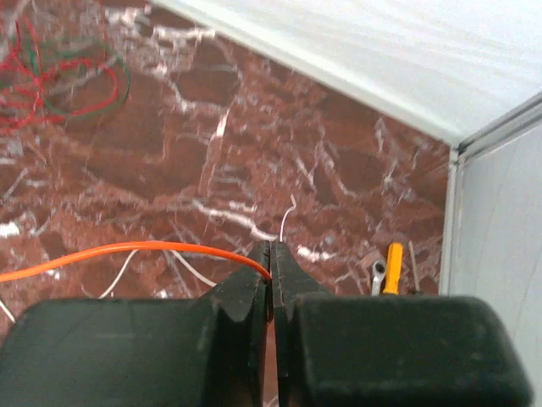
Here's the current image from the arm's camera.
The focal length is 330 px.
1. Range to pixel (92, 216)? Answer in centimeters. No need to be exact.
Around 37 cm.
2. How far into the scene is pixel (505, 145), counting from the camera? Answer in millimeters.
Around 537 mm.
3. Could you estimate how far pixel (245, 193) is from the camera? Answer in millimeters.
Around 432 mm.
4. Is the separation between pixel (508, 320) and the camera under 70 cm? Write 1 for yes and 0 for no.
1
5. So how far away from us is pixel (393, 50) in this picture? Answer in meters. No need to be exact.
Around 0.49 m.
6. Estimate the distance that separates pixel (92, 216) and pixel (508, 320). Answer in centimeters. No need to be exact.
Around 53 cm.
